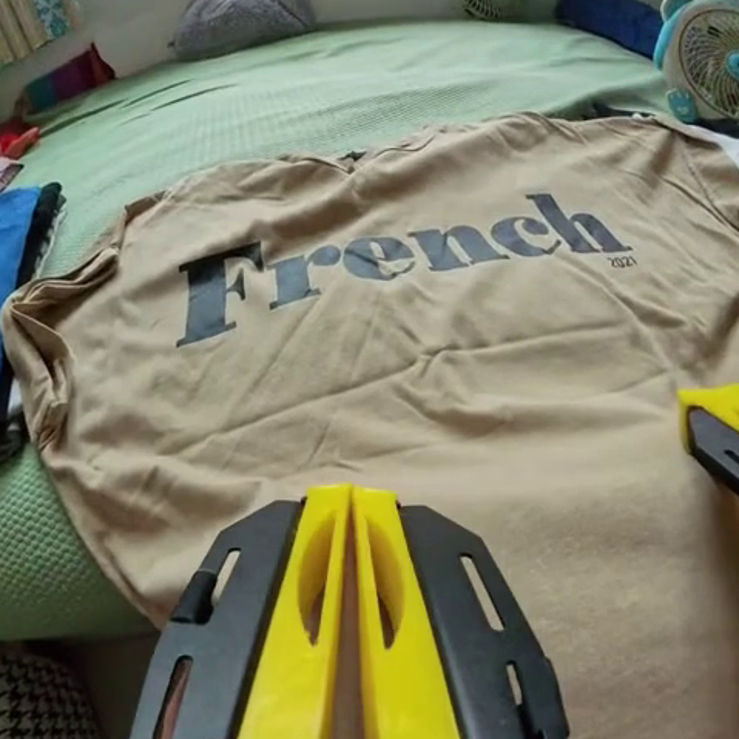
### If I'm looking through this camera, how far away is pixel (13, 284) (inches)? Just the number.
12.6

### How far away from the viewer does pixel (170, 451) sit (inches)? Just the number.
10.3

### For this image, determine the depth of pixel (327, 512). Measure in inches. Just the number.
4.2

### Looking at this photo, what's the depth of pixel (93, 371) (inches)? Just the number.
11.9

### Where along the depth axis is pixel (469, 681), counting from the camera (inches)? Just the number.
2.4

